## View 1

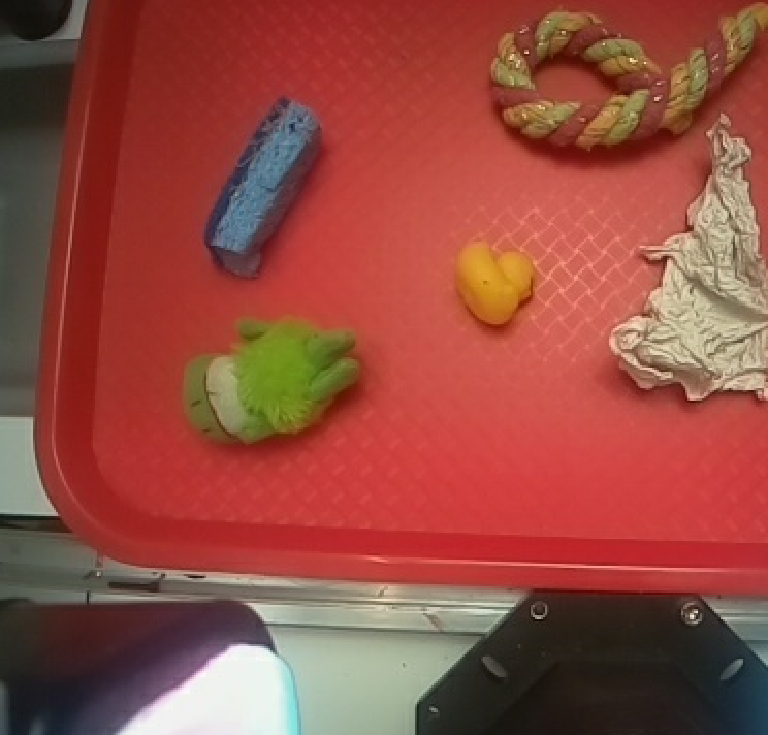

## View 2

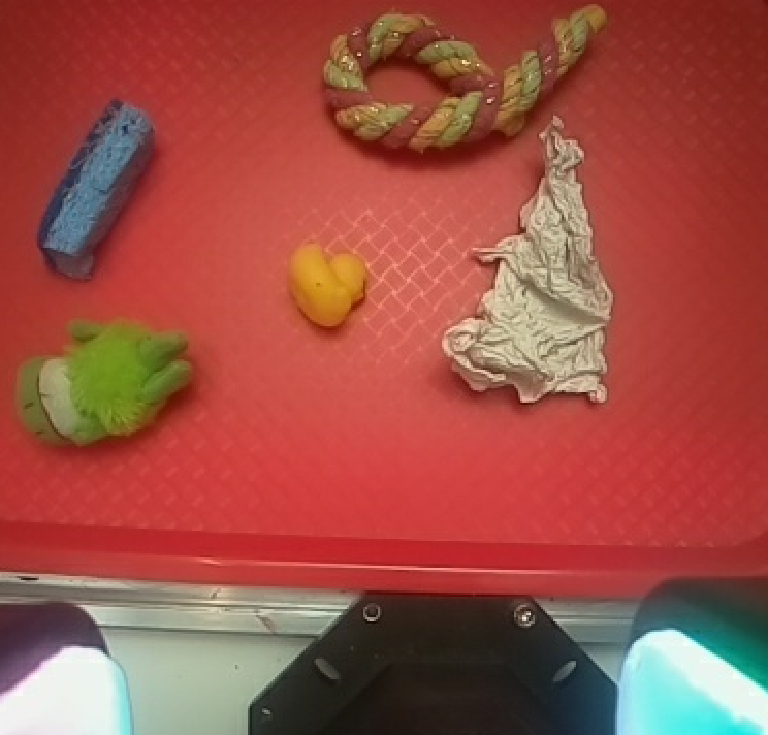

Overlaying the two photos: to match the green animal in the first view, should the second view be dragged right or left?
right
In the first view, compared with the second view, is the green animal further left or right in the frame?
right
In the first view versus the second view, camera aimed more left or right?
left
